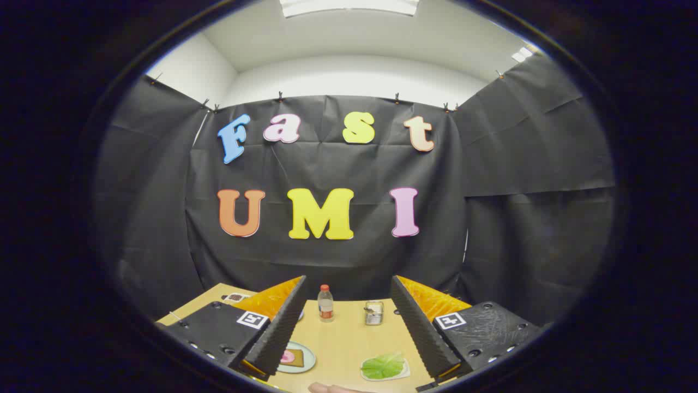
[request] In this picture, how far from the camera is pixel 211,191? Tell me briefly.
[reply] 0.816 metres.
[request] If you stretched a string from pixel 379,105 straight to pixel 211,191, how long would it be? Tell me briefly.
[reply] About 1.248 metres, straight-line.
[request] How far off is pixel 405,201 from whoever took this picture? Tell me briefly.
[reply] Around 0.933 metres.
